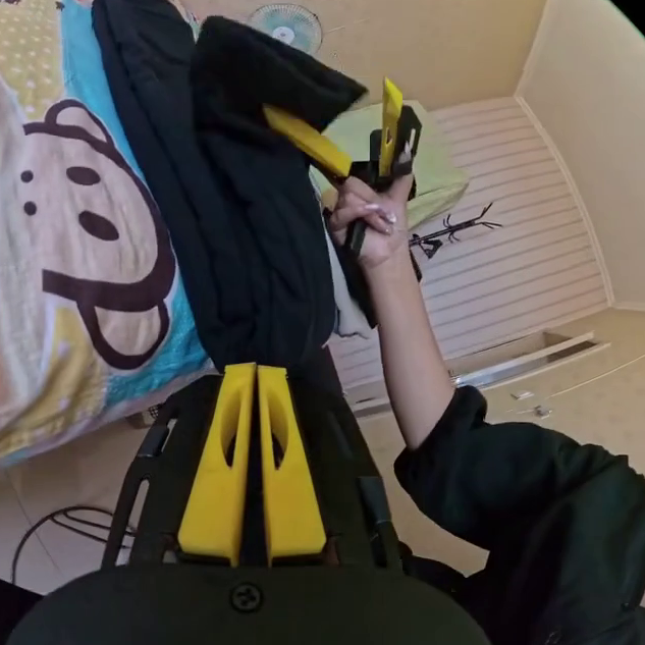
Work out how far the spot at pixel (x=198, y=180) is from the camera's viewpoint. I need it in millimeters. 200
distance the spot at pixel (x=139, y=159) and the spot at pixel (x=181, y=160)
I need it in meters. 0.045
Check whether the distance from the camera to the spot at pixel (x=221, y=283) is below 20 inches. yes
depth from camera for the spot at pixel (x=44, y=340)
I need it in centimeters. 9.7
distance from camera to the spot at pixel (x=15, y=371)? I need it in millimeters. 81
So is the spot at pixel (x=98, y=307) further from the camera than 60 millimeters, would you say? yes
